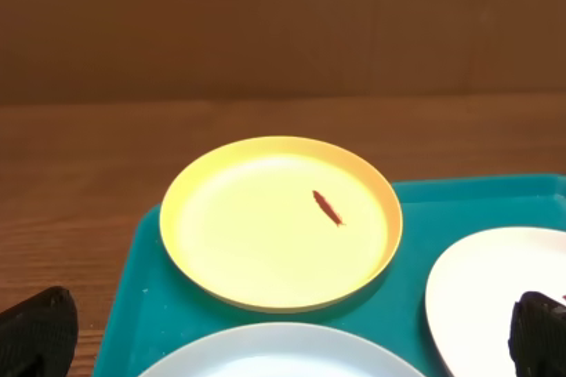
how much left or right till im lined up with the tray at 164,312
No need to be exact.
left by 3 inches
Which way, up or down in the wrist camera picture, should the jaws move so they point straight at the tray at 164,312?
down
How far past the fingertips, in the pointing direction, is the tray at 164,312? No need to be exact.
6 inches
